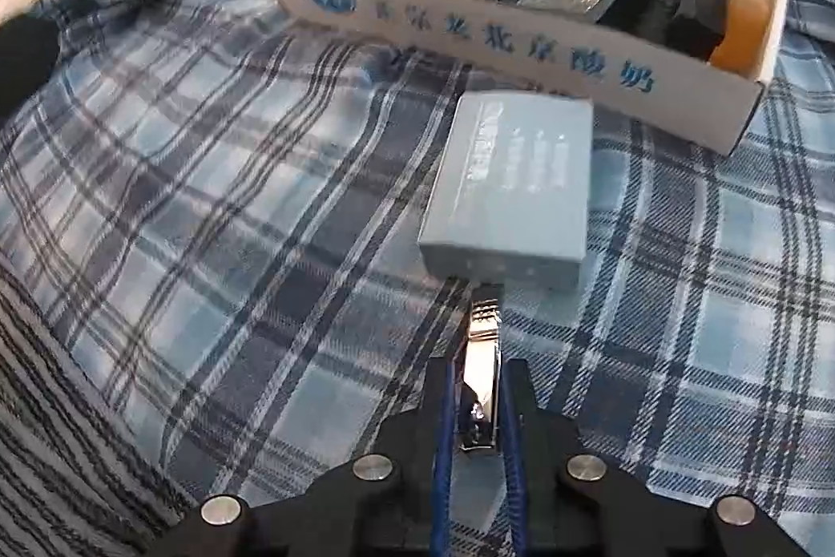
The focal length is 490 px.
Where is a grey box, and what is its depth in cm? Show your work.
Location: (511, 192)
Opposite edges: (434, 180), (590, 195)
Span in the image = √((590 − 434)² + (195 − 180)²) = 157 px
Physical span ≈ 4.7 cm
Distance = focal length × physical span ÷ span in the image = 490 × 4.7 ÷ 157 = 14.7 cm
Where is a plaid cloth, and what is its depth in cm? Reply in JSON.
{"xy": [192, 208], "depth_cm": 18.0}
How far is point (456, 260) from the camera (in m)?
0.142
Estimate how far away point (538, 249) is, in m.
0.134
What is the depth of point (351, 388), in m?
0.137
